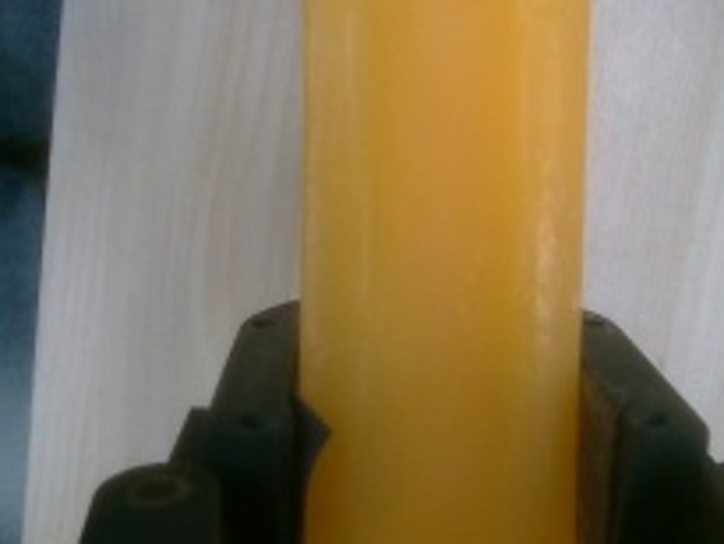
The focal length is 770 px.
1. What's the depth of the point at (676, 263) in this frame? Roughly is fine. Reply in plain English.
Maybe 9 inches.
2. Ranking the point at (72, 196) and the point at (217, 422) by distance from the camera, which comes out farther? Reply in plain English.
The point at (72, 196) sits farther back.
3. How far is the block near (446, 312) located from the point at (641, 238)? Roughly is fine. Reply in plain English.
Around 7 inches.
